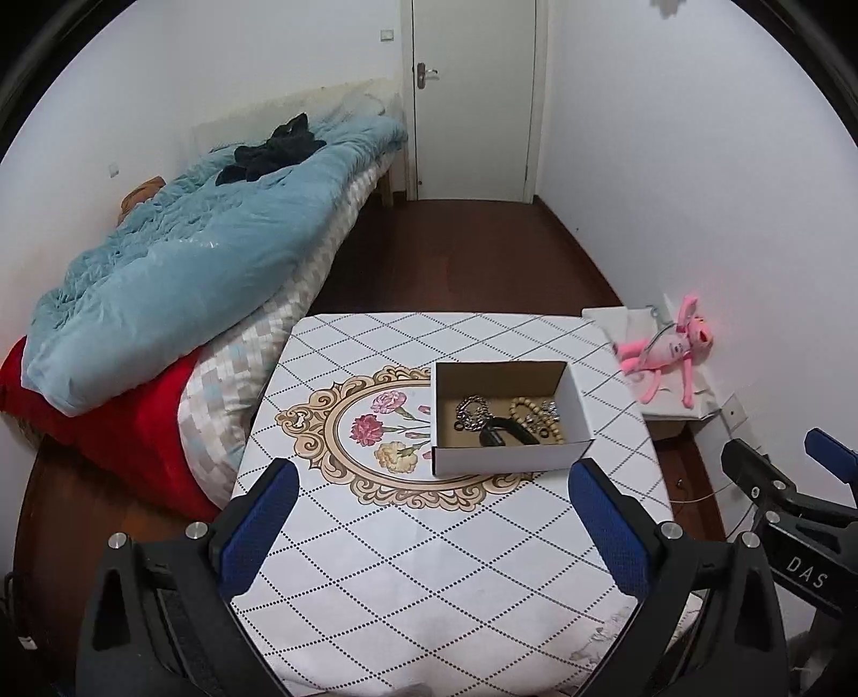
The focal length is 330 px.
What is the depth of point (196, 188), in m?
1.22
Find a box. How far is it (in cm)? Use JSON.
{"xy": [510, 459], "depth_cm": 33.9}
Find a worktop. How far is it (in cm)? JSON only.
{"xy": [429, 563], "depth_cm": 29.8}
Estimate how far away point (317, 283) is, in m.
0.71
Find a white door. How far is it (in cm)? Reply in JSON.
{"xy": [475, 97], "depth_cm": 158.9}
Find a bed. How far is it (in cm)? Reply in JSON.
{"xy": [177, 279], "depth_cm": 40.0}
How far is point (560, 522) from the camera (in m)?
0.32
